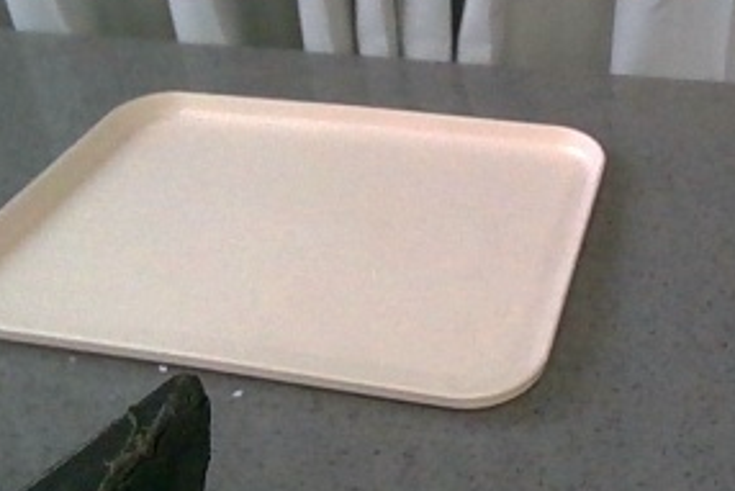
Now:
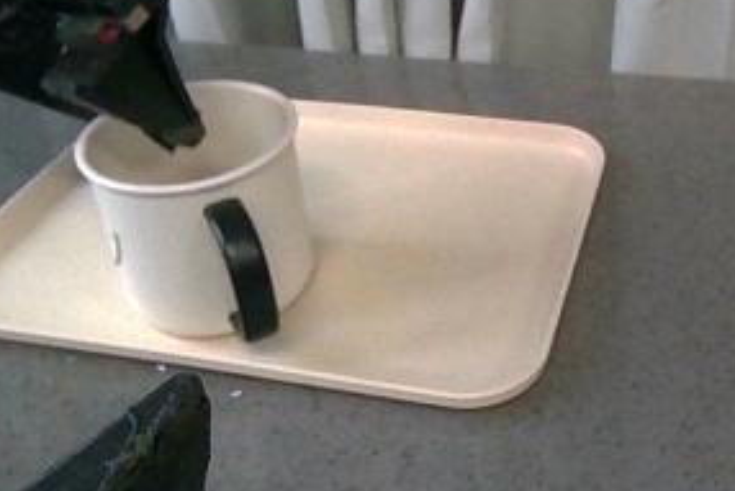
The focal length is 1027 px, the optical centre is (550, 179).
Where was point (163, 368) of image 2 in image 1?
[164, 369]
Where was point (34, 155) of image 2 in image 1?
[36, 157]
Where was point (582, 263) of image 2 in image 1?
[582, 264]
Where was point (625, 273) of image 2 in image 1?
[625, 274]
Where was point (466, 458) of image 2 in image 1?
[467, 459]
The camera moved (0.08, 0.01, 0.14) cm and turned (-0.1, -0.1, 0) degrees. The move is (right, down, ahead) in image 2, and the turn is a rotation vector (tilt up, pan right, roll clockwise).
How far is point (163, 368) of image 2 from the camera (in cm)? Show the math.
In image 1: (164, 369)
Lens distortion: small
Corrected for the turn = (164, 369) rotated by (0.1, 0.1, 0) degrees = (166, 367)
Disparity in x = 166 - 163 = 3 px, too small to triangulate
Estimated depth ≈ 45.4 cm
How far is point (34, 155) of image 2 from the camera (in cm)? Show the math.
In image 1: (36, 157)
Lens distortion: small
Corrected for the turn = (36, 157) rotated by (0.1, 0.1, 0) degrees = (38, 155)
Disparity in x = 38 - 34 = 4 px, too small to triangulate
Estimated depth ≈ 61.4 cm
